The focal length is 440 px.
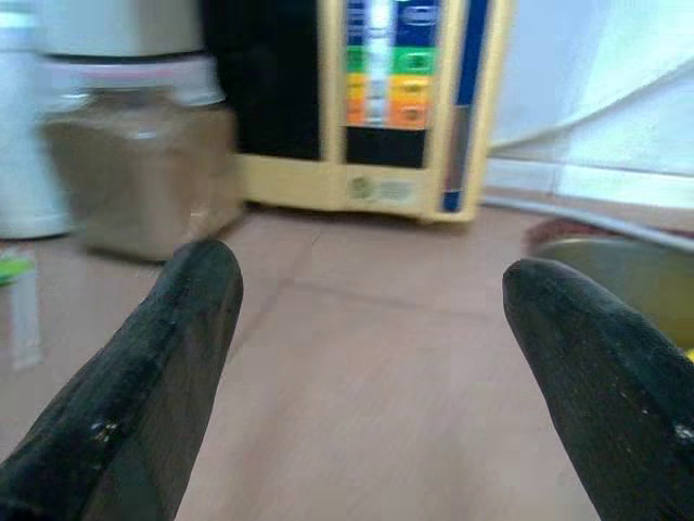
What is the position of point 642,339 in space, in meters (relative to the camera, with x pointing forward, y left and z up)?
(0.067, -0.045, -0.012)

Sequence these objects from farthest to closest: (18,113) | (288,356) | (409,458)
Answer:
(18,113), (288,356), (409,458)

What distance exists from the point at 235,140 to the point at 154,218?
0.357 feet

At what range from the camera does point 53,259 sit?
1.110 ft

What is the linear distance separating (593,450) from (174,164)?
300mm

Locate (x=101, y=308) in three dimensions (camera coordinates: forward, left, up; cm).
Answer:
(28.9, 16.8, -3.2)

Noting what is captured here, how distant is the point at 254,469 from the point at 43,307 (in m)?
0.20

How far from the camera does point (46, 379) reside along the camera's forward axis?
23.5cm

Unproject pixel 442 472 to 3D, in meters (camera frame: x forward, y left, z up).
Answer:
(0.196, -0.042, -0.096)

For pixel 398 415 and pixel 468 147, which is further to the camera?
pixel 468 147

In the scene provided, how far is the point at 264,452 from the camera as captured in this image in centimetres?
20.2

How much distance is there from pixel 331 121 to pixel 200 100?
0.10 metres

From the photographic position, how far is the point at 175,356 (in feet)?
0.22

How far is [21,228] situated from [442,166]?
13.83 inches

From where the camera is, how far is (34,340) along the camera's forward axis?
0.856 ft

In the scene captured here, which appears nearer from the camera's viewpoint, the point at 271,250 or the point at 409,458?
the point at 409,458

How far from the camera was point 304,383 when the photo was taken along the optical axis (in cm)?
23.7

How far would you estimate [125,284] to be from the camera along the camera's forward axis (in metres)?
0.32

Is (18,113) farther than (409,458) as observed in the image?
Yes

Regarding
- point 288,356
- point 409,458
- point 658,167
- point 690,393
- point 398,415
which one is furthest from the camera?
point 658,167

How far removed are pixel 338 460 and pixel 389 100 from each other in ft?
0.85

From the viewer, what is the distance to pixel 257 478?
0.626ft

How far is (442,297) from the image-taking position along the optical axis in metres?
0.31
